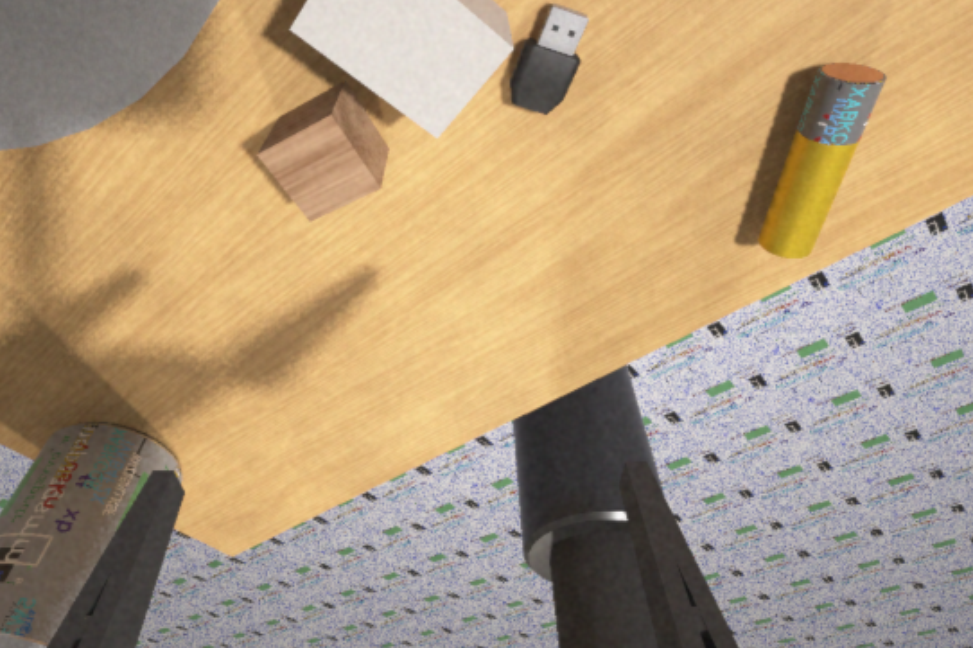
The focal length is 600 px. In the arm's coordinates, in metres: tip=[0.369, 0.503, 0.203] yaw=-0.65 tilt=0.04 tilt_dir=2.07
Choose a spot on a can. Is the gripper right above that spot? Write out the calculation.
Can: at (38, 557)
Spot straight below the gripper: (429, 162)
Offset right in the picture ≈ -0.173 m
Offset up in the picture ≈ -0.149 m
Picture right, in the arm's axes = (cos(yaw), sin(yaw)) = (cos(-0.65), sin(-0.65)) = (0.796, -0.605)
Picture up, in the arm's axes = (-sin(yaw), cos(yaw)) = (0.605, 0.796)
Move = offset right × picture right + offset up × picture up = -0.173 × (0.796, -0.605) + (-0.149) × (0.605, 0.796) = (-0.228, -0.014) m
Target = tip + move = (0.369, 0.503) + (-0.228, -0.014) = (0.141, 0.489) m
Length of the move = √((-0.228)² + (-0.014)²) = 0.228 m
Lined up (within 0.02 m)? 0.228 ≥ 0.02, so no
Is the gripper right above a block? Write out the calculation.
Block: at (404, 20)
Spot straight below the gripper: (429, 162)
Offset right in the picture ≈ -0.003 m
Offset up in the picture ≈ 0.060 m
Picture right, in the arm's axes = (cos(yaw), sin(yaw)) = (cos(-0.65), sin(-0.65)) = (0.796, -0.605)
Picture up, in the arm's axes = (-sin(yaw), cos(yaw)) = (0.605, 0.796)
Move = offset right × picture right + offset up × picture up = -0.003 × (0.796, -0.605) + 0.060 × (0.605, 0.796) = (0.034, 0.050) m
Target = tip + move = (0.369, 0.503) + (0.034, 0.050) = (0.403, 0.553) m
Length of the move = √(0.034² + 0.050²) = 0.060 m
Lined up (within 0.02 m)? 0.060 ≥ 0.02, so no
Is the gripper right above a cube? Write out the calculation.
Cube: at (325, 153)
Spot straight below the gripper: (429, 162)
Offset right in the picture ≈ -0.030 m
Offset up in the picture ≈ 0.018 m
Picture right, in the arm's axes = (cos(yaw), sin(yaw)) = (cos(-0.65), sin(-0.65)) = (0.796, -0.605)
Picture up, in the arm's axes = (-sin(yaw), cos(yaw)) = (0.605, 0.796)
Move = offset right × picture right + offset up × picture up = -0.030 × (0.796, -0.605) + 0.018 × (0.605, 0.796) = (-0.013, 0.032) m
Target = tip + move = (0.369, 0.503) + (-0.013, 0.032) = (0.356, 0.535) m
Length of the move = √((-0.013)² + 0.032²) = 0.035 m
Lined up (within 0.02 m)? 0.035 ≥ 0.02, so no
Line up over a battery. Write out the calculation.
Battery: at (819, 157)
Spot straight below the gripper: (429, 162)
Offset right in the picture ≈ 0.127 m
Offset up in the picture ≈ 0.010 m
Picture right, in the arm's axes = (cos(yaw), sin(yaw)) = (cos(-0.65), sin(-0.65)) = (0.796, -0.605)
Picture up, in the arm's axes = (-sin(yaw), cos(yaw)) = (0.605, 0.796)
Move = offset right × picture right + offset up × picture up = 0.127 × (0.796, -0.605) + 0.010 × (0.605, 0.796) = (0.107, -0.069) m
Target = tip + move = (0.369, 0.503) + (0.107, -0.069) = (0.476, 0.434) m
Length of the move = √(0.107² + (-0.069)²) = 0.127 m
Already lined up (within 0.02 m)? 0.127 ≥ 0.02, so no
